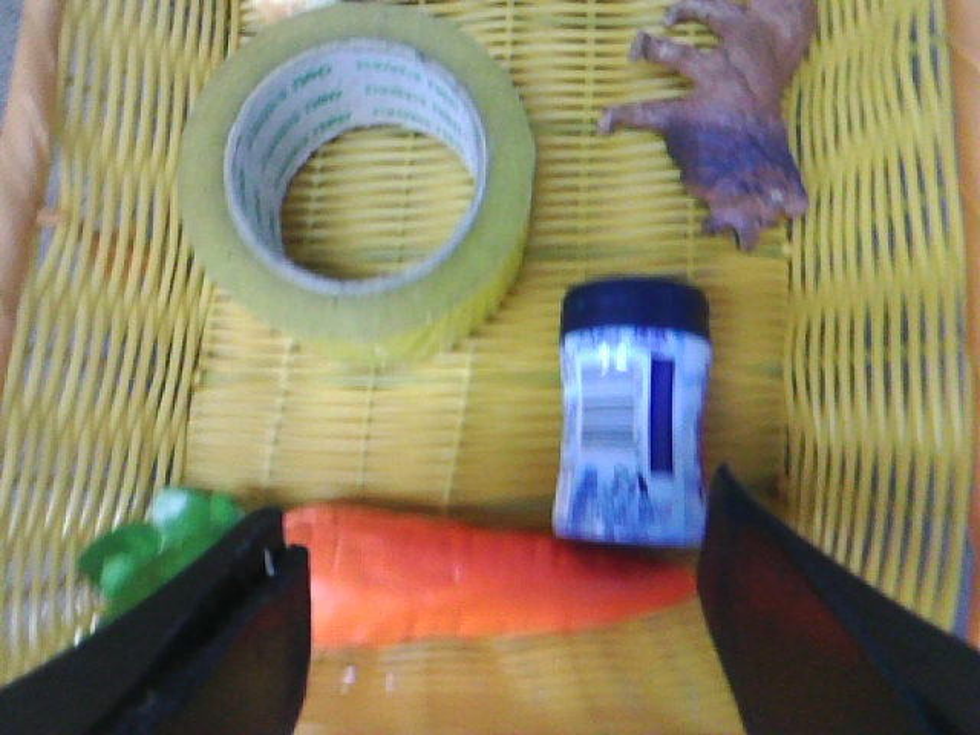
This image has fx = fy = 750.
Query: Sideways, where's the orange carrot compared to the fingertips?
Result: left 6 mm
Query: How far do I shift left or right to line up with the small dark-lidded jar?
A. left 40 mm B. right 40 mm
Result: B
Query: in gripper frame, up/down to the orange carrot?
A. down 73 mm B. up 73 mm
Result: A
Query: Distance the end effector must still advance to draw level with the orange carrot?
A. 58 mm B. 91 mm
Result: B
